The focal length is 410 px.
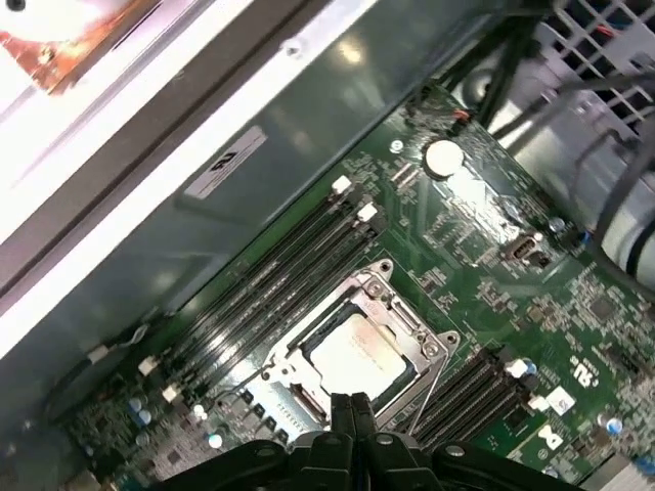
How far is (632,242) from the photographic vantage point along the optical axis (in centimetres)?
23.3

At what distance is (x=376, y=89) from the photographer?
0.18 metres

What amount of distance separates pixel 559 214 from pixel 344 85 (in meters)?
0.15

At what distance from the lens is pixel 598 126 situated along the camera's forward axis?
23.9 cm

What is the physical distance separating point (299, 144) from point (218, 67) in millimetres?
82

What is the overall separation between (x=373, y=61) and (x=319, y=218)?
9.8cm

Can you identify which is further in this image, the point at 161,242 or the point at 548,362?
the point at 548,362

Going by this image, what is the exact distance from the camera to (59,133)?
0.869 ft

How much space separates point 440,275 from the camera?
0.23m

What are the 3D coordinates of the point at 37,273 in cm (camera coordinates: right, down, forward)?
(-6.5, 0.5, 9.0)

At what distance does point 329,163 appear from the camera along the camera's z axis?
0.23 metres

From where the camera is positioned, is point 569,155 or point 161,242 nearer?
point 161,242

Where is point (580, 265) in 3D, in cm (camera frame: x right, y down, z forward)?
(14.3, 0.9, 22.7)

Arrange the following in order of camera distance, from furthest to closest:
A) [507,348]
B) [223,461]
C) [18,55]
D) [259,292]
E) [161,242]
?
[18,55] → [259,292] → [507,348] → [161,242] → [223,461]

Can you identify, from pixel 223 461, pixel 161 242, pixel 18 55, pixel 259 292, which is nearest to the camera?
pixel 223 461

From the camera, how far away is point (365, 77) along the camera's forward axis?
0.528 feet

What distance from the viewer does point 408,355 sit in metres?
0.22

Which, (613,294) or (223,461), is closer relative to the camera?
(223,461)

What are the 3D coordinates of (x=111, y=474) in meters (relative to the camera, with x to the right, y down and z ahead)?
(-0.126, 0.130, 0.232)

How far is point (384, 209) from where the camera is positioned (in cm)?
23.3

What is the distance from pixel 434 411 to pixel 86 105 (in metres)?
0.29

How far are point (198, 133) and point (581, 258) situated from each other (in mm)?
223

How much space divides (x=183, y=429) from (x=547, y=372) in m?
0.21
